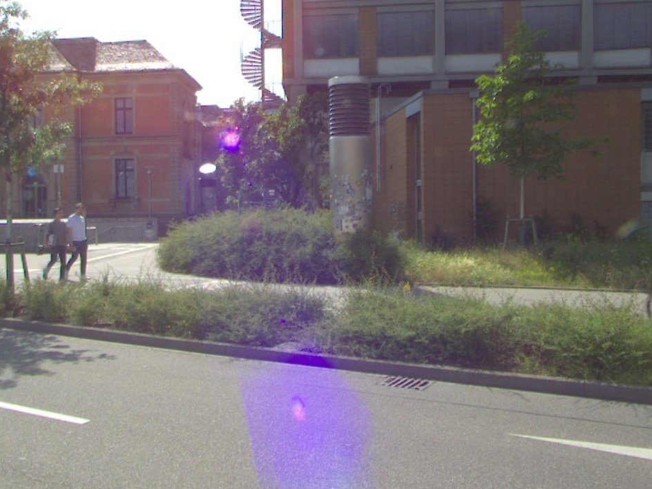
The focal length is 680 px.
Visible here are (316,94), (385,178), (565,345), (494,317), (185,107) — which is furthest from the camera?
(185,107)

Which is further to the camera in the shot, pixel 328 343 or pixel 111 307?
pixel 111 307

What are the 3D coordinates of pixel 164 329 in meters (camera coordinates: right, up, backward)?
(-2.22, -1.12, -9.23)

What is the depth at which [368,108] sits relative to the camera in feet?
50.0

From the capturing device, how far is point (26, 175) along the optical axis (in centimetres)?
1167

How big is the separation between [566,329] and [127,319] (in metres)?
5.66

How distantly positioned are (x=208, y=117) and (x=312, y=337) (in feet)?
231

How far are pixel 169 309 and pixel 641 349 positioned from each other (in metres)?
5.75

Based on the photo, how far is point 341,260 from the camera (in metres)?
14.5

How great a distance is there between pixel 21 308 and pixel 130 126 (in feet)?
138

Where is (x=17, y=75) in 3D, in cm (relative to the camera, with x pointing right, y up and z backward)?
(-535, 282, -1125)

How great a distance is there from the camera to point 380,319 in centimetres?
817

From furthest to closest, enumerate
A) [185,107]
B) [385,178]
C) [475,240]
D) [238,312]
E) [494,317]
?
[185,107], [385,178], [475,240], [238,312], [494,317]

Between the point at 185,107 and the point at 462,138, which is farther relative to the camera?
the point at 185,107

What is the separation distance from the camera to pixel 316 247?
1487 centimetres

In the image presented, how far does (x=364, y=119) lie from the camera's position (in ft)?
49.0

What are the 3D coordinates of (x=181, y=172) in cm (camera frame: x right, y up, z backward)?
(-992, 473, -4576)

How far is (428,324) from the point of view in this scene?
7863 millimetres

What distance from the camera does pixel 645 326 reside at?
7707 millimetres

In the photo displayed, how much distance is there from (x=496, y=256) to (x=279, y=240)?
512 centimetres

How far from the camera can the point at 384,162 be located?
28423 millimetres

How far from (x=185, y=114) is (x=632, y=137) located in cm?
3297

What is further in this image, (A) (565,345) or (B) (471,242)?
(B) (471,242)
